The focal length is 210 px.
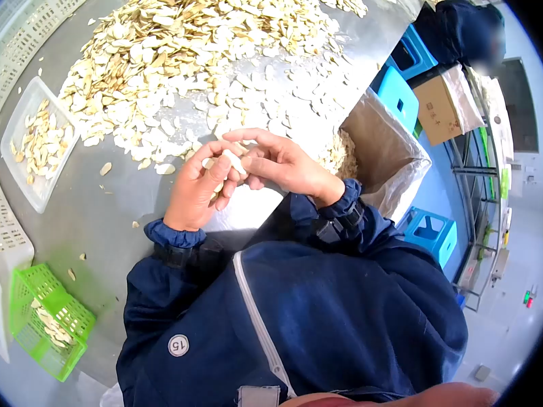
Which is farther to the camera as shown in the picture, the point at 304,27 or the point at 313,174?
the point at 304,27

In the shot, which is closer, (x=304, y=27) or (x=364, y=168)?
(x=304, y=27)

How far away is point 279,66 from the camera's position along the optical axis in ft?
1.126

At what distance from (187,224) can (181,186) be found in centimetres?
5.6

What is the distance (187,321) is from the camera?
211mm

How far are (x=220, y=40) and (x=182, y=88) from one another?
111mm

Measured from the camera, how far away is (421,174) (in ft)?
1.826

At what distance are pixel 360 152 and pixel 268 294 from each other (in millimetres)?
807

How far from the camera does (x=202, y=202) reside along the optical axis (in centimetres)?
26.4

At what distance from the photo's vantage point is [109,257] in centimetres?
29.4

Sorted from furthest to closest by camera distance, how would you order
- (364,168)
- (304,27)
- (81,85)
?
1. (364,168)
2. (304,27)
3. (81,85)

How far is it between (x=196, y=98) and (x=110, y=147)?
0.175 meters

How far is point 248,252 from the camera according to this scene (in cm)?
26.9

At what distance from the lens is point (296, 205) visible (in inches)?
17.93

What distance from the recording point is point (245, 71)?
327 millimetres

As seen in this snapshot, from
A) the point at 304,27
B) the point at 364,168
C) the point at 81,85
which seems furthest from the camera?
the point at 364,168

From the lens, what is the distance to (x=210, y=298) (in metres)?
0.229

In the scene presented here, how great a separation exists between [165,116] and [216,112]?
8.9 centimetres

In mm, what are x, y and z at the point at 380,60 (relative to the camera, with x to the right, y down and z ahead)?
(313, -386, 417)

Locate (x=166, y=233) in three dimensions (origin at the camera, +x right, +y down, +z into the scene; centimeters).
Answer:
(-14.5, 4.3, 26.3)

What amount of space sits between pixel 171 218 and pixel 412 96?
42.80 inches

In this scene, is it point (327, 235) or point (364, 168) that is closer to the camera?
point (327, 235)

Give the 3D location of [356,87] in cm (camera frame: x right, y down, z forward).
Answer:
(20.4, -26.1, 39.9)
